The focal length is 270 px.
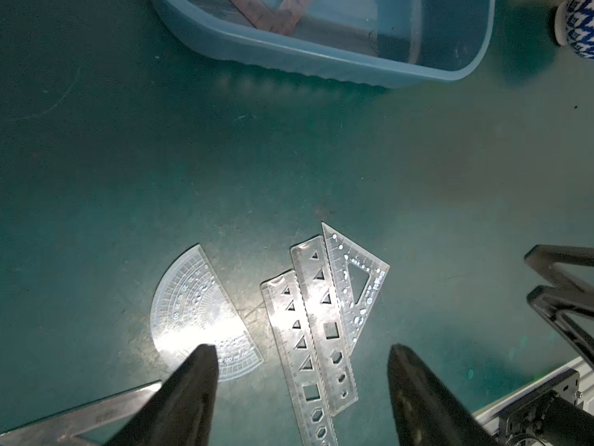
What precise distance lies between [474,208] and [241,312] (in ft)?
0.905

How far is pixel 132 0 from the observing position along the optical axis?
0.524 ft

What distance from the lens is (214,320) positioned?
0.665 ft

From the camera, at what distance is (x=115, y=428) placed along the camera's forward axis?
0.187m

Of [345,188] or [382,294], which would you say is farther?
[382,294]

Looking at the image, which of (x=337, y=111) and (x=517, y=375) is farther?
(x=517, y=375)

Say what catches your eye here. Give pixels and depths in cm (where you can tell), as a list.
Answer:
- rulers (314,322): 23.7 cm
- storage box (298,59)

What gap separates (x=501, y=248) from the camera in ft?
1.091

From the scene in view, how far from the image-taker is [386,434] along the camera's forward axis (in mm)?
290

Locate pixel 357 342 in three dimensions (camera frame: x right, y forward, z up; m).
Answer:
(0.058, 0.258, -0.106)

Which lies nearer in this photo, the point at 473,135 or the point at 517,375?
the point at 473,135

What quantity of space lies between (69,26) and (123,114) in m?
0.050

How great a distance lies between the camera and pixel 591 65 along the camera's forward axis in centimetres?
36.8

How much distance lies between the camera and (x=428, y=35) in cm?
22.8

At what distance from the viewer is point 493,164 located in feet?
1.009

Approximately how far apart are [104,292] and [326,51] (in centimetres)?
19.0

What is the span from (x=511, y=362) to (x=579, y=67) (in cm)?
39.9

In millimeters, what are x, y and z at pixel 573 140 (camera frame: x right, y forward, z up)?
(401, 372, 112)
